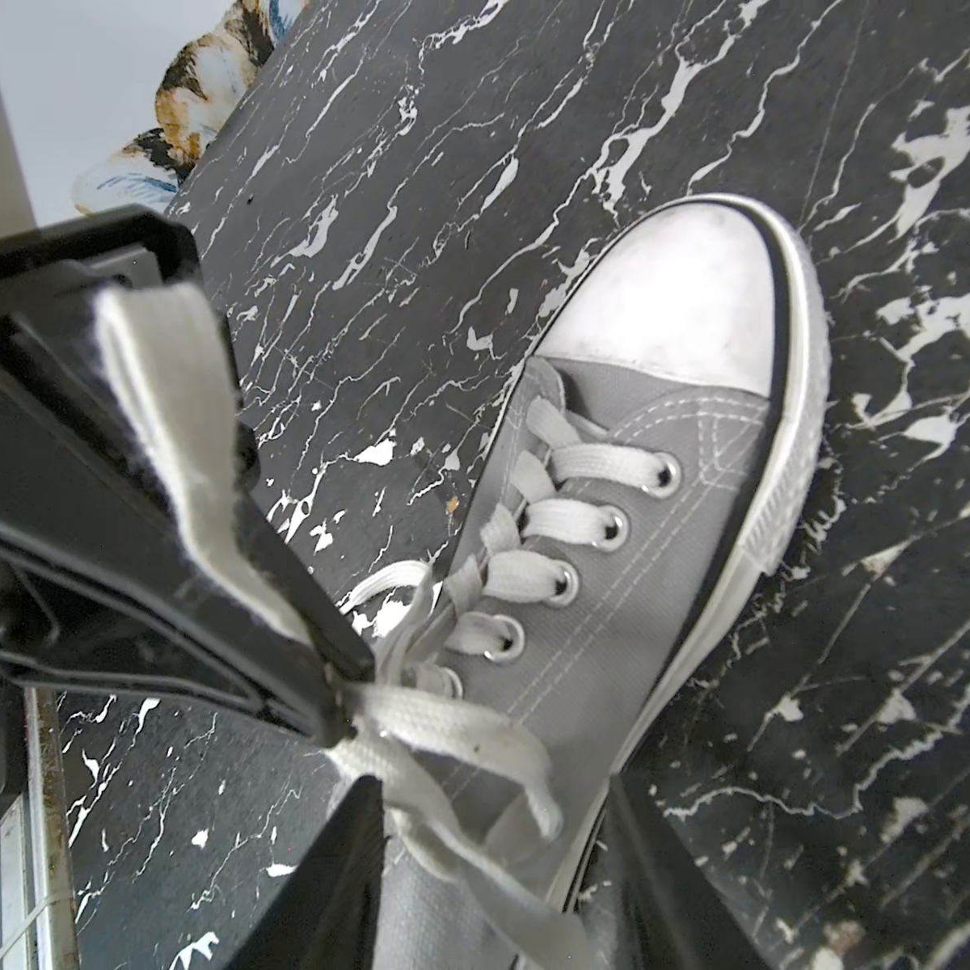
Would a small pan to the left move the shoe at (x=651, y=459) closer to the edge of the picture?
Yes

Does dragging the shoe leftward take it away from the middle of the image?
No

